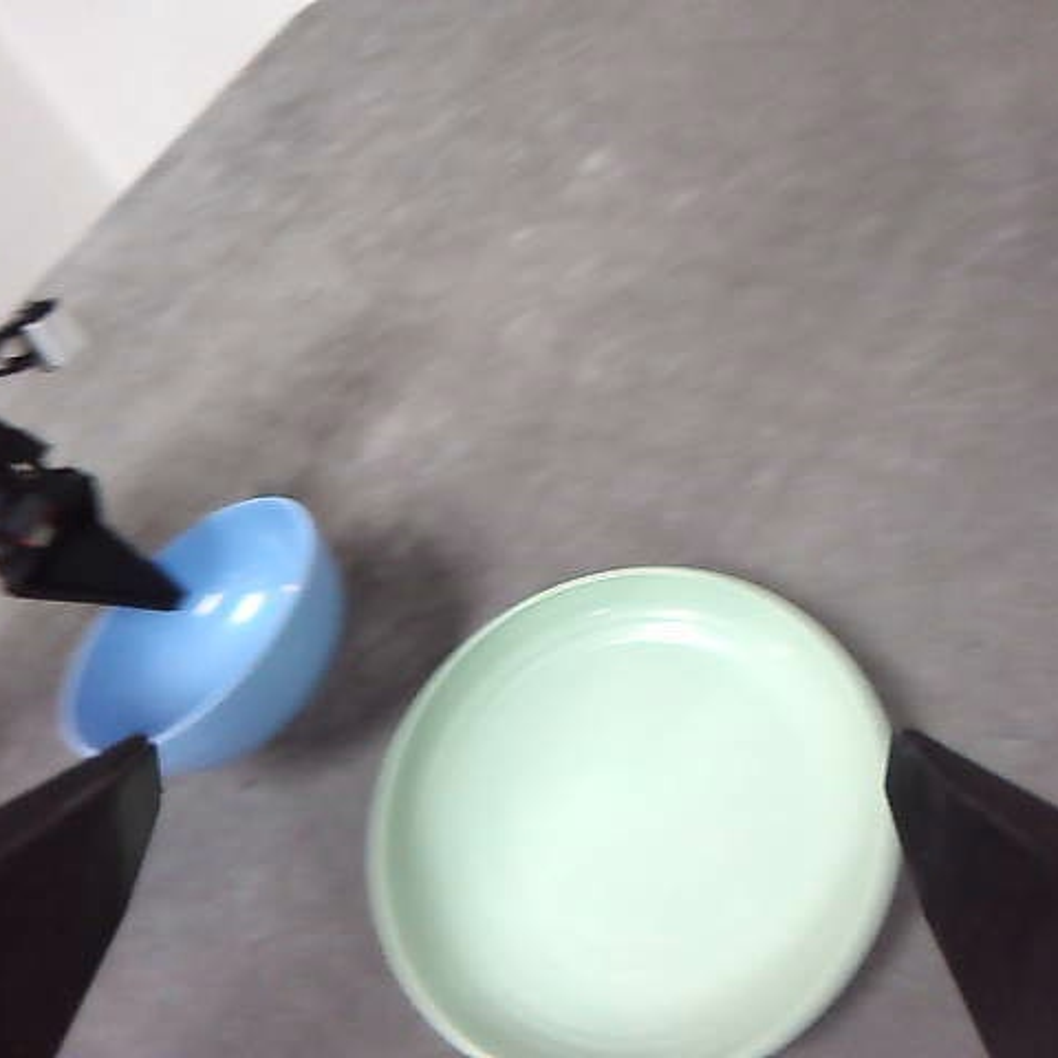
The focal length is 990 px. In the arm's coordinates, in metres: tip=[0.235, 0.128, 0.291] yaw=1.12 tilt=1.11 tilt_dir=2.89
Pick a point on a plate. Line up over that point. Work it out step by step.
Plate: pixel (638, 807)
Going straight down, the gripper lands: below the image
Error right in the image ≈ -0.054 m
Error up in the image ≈ 0.112 m
Image right, in the arm's axes = (cos(yaw), sin(yaw)) = (cos(1.12), sin(1.12)) = (0.436, 0.900)
Image up, in the arm's axes = (-sin(yaw), cos(yaw)) = (-0.900, 0.436)
Move = error right · image right + error up · image up = -0.054 · (0.436, 0.900) + 0.112 · (-0.900, 0.436) = (-0.124, 0.000) m
Target = tip + move = (0.235, 0.128) + (-0.124, 0.000) = (0.111, 0.128) m
Distance to move = √((-0.124)² + 0.000²) = 0.124 m
Already lined up (within 0.02 m)? 0.124 ≥ 0.02, so no
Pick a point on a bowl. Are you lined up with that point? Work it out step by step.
Bowl: pixel (206, 629)
Going straight down, the gripper lands: below the image
Error right in the image ≈ -0.253 m
Error up in the image ≈ 0.220 m
Image right, in the arm's axes = (cos(yaw), sin(yaw)) = (cos(1.12), sin(1.12)) = (0.436, 0.900)
Image up, in the arm's axes = (-sin(yaw), cos(yaw)) = (-0.900, 0.436)
Move = error right · image right + error up · image up = -0.253 · (0.436, 0.900) + 0.220 · (-0.900, 0.436) = (-0.308, -0.132) m
Target = tip + move = (0.235, 0.128) + (-0.308, -0.132) = (-0.073, -0.004) m
Distance to move = √((-0.308)² + (-0.132)²) = 0.335 m
Lined up (within 0.02 m)? 0.335 ≥ 0.02, so no
